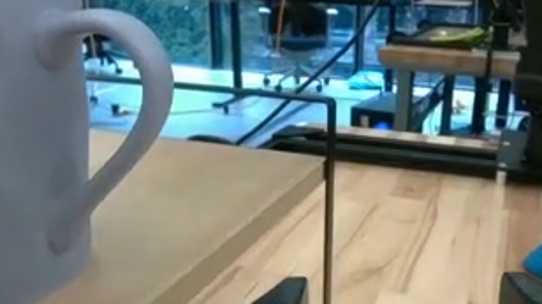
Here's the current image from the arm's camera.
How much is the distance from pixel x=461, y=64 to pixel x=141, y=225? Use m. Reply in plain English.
The distance of pixel x=461, y=64 from pixel x=141, y=225 is about 1.834m.
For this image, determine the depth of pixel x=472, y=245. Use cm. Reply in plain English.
Measured from the camera, pixel x=472, y=245 is 53.3cm away.
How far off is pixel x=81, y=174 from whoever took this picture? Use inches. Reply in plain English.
The camera sees pixel x=81, y=174 at a depth of 7.6in.
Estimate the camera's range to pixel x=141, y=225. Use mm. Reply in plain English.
From the viewpoint of this photo, pixel x=141, y=225 is 235mm away.
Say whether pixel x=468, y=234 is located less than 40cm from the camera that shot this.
no
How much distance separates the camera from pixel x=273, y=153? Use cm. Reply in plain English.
The depth of pixel x=273, y=153 is 32.9cm.
